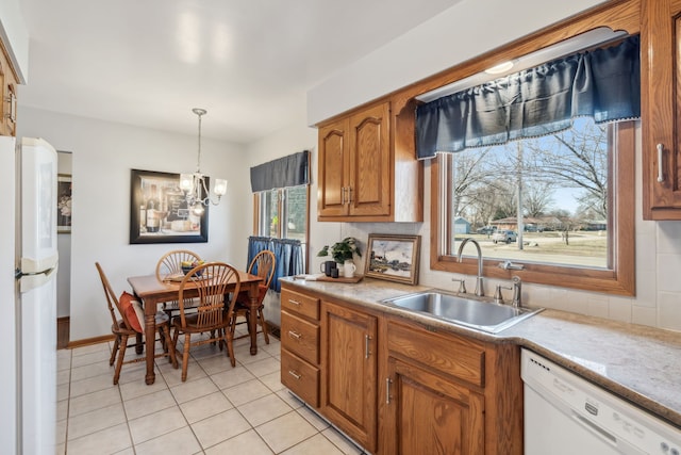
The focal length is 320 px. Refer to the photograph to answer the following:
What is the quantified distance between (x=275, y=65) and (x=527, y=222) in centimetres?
200

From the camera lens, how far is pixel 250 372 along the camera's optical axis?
2.87 m

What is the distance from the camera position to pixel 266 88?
8.95 ft

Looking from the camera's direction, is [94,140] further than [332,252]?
Yes

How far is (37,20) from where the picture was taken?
1.82 m

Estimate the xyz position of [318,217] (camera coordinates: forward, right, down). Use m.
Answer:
(2.69, -0.18, -0.08)

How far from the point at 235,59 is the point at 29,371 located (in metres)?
2.05

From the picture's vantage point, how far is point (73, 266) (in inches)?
134

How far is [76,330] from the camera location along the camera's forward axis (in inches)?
134

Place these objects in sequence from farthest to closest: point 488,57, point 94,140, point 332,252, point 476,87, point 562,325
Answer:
point 94,140 > point 332,252 > point 476,87 > point 488,57 > point 562,325

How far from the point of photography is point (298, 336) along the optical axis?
7.38 ft

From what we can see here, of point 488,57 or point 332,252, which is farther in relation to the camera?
point 332,252

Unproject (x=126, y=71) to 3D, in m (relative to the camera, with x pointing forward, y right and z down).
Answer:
(2.43, -1.64, -1.19)

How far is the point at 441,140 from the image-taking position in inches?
78.7

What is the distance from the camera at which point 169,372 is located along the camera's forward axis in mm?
2855

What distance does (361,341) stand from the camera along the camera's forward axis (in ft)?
5.84

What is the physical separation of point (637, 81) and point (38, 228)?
2.48 metres

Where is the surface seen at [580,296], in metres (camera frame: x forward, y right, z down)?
(1.49, 1.13, 0.32)

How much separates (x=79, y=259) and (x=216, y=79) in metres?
2.55

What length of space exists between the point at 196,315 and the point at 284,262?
1019 mm

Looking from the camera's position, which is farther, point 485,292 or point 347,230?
point 347,230

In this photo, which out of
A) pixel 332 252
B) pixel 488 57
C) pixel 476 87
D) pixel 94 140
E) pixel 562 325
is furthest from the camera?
pixel 94 140

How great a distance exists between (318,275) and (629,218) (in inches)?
75.2
